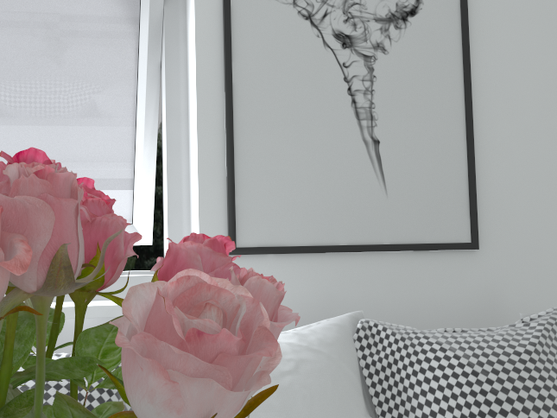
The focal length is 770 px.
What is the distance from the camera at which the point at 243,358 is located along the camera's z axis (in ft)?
0.84

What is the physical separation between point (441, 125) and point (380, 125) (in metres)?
0.19

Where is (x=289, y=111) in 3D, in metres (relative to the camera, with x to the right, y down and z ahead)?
(0.03, -0.27, 2.09)

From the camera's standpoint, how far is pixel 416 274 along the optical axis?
2.18m

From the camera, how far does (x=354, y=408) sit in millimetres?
1587

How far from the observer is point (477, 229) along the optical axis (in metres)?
2.22

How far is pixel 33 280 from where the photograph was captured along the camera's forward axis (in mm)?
338

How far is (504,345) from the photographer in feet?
5.65

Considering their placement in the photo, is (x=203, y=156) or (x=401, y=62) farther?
(x=401, y=62)

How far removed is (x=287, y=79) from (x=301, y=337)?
757 mm

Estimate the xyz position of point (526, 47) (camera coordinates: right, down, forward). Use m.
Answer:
(0.73, -0.48, 2.31)

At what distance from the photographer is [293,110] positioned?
6.88ft

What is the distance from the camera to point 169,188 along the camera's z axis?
84.2 inches

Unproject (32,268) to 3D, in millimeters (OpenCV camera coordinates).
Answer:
(-110, 27, 335)

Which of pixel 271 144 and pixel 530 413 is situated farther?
pixel 271 144

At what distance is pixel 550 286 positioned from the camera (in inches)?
90.1

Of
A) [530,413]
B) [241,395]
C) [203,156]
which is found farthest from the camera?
[203,156]

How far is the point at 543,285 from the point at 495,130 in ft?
1.53

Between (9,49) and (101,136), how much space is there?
38cm

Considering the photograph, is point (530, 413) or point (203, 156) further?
point (203, 156)

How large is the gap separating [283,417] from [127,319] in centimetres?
130

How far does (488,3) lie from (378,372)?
1.19 m

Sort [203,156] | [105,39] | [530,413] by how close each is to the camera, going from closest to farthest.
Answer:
1. [530,413]
2. [203,156]
3. [105,39]
